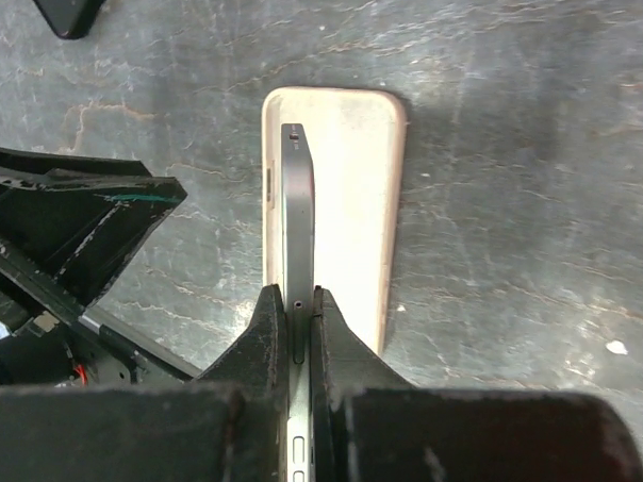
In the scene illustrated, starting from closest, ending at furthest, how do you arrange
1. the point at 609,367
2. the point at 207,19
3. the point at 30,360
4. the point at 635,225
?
the point at 635,225, the point at 609,367, the point at 207,19, the point at 30,360

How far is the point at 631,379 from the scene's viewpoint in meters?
0.203

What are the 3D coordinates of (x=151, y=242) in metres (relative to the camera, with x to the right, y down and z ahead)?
(-0.126, 0.001, 0.336)

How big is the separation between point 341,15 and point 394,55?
33 millimetres

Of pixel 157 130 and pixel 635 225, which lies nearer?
pixel 635 225

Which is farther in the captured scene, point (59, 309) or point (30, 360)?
point (30, 360)

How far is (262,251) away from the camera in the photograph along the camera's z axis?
0.936 feet

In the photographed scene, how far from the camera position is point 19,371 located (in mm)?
378

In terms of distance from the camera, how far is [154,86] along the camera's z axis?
0.290 meters

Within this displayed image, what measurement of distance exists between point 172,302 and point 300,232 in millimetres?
265

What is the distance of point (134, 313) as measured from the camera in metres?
0.374

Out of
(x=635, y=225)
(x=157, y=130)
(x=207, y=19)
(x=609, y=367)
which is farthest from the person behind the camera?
(x=157, y=130)

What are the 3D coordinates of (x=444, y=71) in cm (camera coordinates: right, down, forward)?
(5.4, -7.4, 20.3)

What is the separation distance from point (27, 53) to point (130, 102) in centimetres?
11.7

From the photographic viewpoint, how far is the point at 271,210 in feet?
0.895

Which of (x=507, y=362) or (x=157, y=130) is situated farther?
(x=157, y=130)

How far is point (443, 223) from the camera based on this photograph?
0.224 metres

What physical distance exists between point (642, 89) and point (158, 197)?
215 millimetres

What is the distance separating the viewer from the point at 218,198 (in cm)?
29.1

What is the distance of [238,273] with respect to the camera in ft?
0.991

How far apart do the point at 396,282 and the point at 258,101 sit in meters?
0.125

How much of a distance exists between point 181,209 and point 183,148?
4.2cm

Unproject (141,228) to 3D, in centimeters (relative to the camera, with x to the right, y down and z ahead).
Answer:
(-9.3, -0.7, 23.2)
